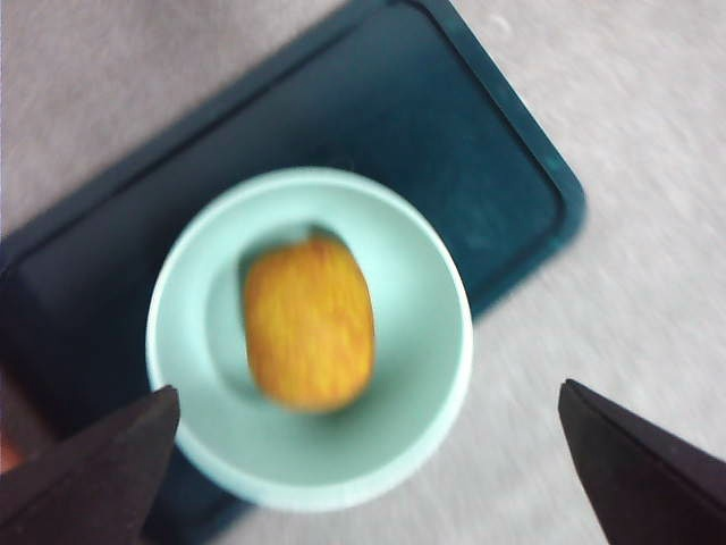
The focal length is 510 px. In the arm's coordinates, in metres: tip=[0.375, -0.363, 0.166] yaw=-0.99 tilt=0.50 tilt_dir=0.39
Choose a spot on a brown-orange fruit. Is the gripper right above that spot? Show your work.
Brown-orange fruit: pixel (309, 321)
Where the gripper would land: (352, 372)
Error right in the picture ≈ -0.018 m
Error up in the picture ≈ 0.022 m
Picture right, in the arm's axes = (cos(yaw), sin(yaw)) = (cos(-0.99), sin(-0.99)) = (0.549, -0.836)
Picture up, in the arm's axes = (-sin(yaw), cos(yaw)) = (0.836, 0.549)
Move = error right × picture right + error up × picture up = -0.018 × (0.549, -0.836) + 0.022 × (0.836, 0.549) = (0.009, 0.027) m
Goal = tip + move = (0.375, -0.363) + (0.009, 0.027) = (0.384, -0.336) m
Length of the move = √(0.009² + 0.027²) = 0.028 m
Lined up (within 0.02 m)? 0.028 ≥ 0.02, so no
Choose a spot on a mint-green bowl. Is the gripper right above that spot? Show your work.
Mint-green bowl: pixel (445, 376)
Where the gripper would land: (352, 372)
Error right in the picture ≈ 0.039 m
Error up in the picture ≈ -0.001 m
Picture right, in the arm's axes = (cos(yaw), sin(yaw)) = (cos(-0.99), sin(-0.99)) = (0.549, -0.836)
Picture up, in the arm's axes = (-sin(yaw), cos(yaw)) = (0.836, 0.549)
Move = error right × picture right + error up × picture up = 0.039 × (0.549, -0.836) + (-0.001) × (0.836, 0.549) = (0.021, -0.033) m
Goal = tip + move = (0.375, -0.363) + (0.021, -0.033) = (0.396, -0.396) m
Length of the move = √(0.021² + (-0.033)²) = 0.039 m
Lined up (within 0.02 m)? 0.039 ≥ 0.02, so no
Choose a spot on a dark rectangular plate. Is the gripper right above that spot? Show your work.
Dark rectangular plate: pixel (454, 149)
Where the gripper would land: (352, 372)
Error right in the picture ≈ 0.055 m
Error up in the picture ≈ 0.111 m
Picture right, in the arm's axes = (cos(yaw), sin(yaw)) = (cos(-0.99), sin(-0.99)) = (0.549, -0.836)
Picture up, in the arm's axes = (-sin(yaw), cos(yaw)) = (0.836, 0.549)
Move = error right × picture right + error up × picture up = 0.055 × (0.549, -0.836) + 0.111 × (0.836, 0.549) = (0.123, 0.015) m
Goal = tip + move = (0.375, -0.363) + (0.123, 0.015) = (0.498, -0.348) m
Length of the move = √(0.123² + 0.015²) = 0.124 m
Lined up (within 0.02 m)? 0.124 ≥ 0.02, so no
